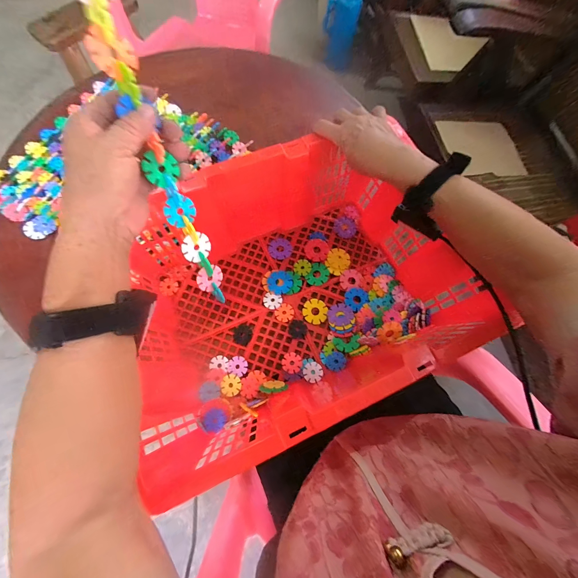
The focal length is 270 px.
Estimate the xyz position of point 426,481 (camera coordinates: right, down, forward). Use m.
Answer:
(0.114, 0.160, 0.228)

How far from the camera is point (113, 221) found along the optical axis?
0.21 meters

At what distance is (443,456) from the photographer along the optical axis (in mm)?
262

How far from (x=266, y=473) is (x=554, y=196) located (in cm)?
91.1

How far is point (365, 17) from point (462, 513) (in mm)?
1909

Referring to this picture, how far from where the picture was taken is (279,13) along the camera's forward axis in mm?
1556

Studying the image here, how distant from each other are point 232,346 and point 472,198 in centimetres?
38.2

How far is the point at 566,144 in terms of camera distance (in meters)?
0.67

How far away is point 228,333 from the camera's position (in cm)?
45.5

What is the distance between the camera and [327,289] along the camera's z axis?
0.48 m

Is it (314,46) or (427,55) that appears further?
(314,46)

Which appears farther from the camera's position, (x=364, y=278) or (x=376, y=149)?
(x=364, y=278)

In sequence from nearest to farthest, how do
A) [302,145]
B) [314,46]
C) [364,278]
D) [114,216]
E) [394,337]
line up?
[114,216]
[302,145]
[394,337]
[364,278]
[314,46]

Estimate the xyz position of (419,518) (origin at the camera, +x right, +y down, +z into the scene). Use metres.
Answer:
(0.105, 0.184, 0.219)

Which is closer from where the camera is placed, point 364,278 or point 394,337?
point 394,337

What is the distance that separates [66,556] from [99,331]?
135 mm

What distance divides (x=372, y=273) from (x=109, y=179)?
0.41 meters

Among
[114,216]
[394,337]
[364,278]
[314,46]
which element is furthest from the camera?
[314,46]

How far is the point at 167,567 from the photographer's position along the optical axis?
0.19m

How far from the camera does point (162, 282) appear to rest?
18.72 inches

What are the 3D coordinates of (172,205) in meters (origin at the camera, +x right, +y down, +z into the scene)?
(-0.116, -0.083, 0.271)

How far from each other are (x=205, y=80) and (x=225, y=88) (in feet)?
0.18

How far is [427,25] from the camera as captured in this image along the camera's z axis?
0.98 m
